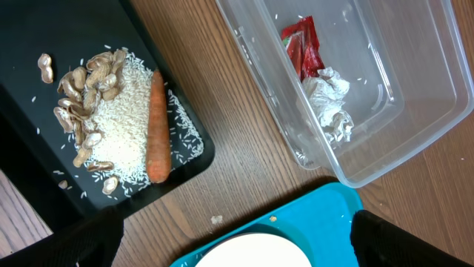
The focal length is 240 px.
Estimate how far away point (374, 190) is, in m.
0.38
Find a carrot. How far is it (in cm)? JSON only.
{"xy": [158, 149], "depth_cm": 26.7}
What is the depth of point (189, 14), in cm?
28.5
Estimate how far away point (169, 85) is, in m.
0.29
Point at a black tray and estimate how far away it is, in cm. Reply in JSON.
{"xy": [64, 29], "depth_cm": 25.7}
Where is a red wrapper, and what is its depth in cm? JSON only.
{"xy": [298, 33], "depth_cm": 28.7}
